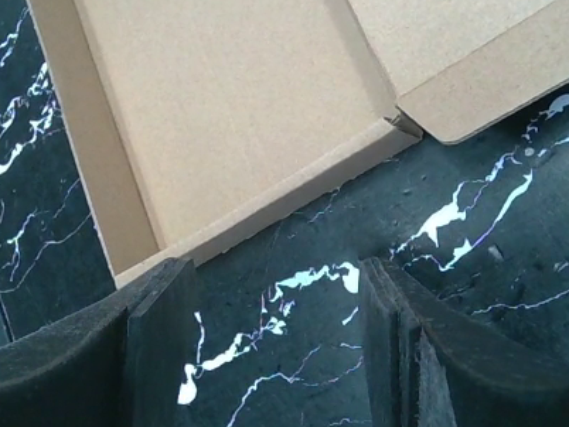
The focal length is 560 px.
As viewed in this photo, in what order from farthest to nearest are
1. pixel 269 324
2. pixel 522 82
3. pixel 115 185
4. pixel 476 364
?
pixel 115 185 > pixel 269 324 > pixel 522 82 > pixel 476 364

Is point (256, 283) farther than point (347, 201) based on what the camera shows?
Yes

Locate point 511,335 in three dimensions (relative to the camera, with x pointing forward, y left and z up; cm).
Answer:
(17.7, -7.3, -4.0)

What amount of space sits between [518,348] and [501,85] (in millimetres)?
88

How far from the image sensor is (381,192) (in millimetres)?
202

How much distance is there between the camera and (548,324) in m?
0.17

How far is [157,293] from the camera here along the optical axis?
0.395 feet

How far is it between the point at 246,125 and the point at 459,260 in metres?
0.10

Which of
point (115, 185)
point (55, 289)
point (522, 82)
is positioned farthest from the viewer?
point (55, 289)

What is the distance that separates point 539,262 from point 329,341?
8.1 cm

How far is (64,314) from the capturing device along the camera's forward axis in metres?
0.29

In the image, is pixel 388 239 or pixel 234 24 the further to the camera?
pixel 234 24

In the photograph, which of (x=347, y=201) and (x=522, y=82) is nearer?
(x=522, y=82)

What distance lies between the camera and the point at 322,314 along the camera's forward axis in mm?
213

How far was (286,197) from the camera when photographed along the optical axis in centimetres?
19.4

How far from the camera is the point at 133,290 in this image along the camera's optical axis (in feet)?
0.39

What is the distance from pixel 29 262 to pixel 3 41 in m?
0.13

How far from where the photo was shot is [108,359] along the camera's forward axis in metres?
0.09

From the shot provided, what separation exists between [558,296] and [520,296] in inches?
0.45

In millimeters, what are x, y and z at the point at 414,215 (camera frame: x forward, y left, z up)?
(196, -46, -1)

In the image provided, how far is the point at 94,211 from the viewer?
9.30 inches

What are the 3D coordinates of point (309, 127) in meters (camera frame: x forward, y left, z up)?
(0.216, -0.010, 0.033)

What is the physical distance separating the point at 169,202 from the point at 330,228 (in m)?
0.08
